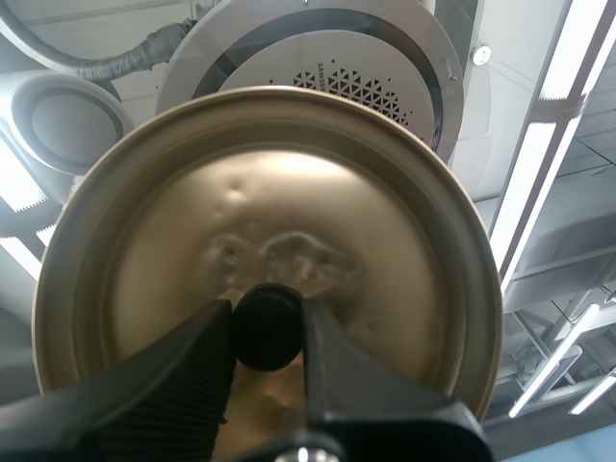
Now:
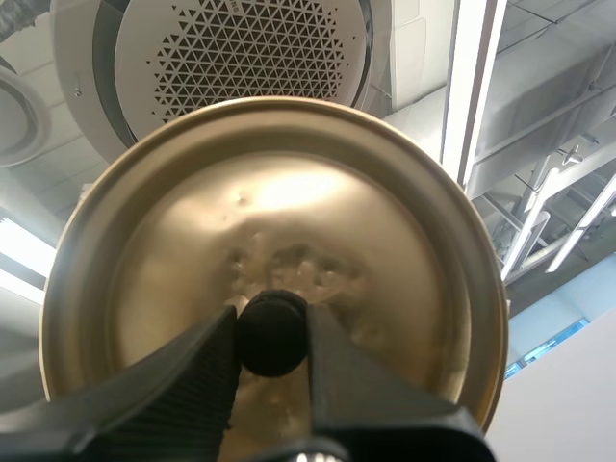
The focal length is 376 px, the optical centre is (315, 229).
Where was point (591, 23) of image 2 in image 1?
out of view
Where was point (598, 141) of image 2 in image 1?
out of view
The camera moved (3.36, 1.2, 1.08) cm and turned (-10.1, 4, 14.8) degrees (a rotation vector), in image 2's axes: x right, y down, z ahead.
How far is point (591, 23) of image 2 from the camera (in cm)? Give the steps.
In image 1: out of view, so can't triangulate
Depth by eye ≈ 295.9 cm
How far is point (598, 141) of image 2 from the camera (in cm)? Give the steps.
In image 1: out of view, so can't triangulate
Depth by eye ≈ 377.0 cm
